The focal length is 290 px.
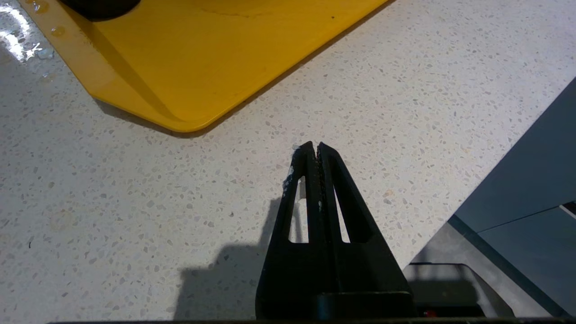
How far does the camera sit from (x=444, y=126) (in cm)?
23.6

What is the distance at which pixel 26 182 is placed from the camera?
0.696 feet

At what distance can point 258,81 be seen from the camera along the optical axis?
0.787ft

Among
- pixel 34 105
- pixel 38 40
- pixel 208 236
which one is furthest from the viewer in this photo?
pixel 38 40

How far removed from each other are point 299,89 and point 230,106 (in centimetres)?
6.2

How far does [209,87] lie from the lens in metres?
0.25

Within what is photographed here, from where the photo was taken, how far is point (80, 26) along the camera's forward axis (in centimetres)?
24.8

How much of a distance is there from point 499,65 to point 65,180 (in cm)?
37.1

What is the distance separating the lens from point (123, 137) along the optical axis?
0.23m

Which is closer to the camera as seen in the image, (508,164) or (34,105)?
(34,105)

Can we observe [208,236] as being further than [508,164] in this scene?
No

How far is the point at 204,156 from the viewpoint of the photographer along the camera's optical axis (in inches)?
8.77

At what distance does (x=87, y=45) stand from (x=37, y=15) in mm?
58

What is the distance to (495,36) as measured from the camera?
0.28m

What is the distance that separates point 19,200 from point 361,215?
241 mm

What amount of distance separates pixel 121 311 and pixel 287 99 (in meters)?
0.19

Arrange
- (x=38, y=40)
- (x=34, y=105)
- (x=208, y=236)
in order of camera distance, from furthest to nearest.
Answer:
(x=38, y=40)
(x=34, y=105)
(x=208, y=236)

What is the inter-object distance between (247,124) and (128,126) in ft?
0.31

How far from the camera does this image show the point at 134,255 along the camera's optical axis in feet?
0.63

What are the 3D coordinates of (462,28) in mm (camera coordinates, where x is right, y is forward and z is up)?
(168, 284, 130)

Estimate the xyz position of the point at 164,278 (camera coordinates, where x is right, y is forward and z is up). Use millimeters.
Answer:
(-79, 186, -74)

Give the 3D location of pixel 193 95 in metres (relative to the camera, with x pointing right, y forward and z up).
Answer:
(-0.079, 0.245, 0.056)

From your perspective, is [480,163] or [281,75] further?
[281,75]
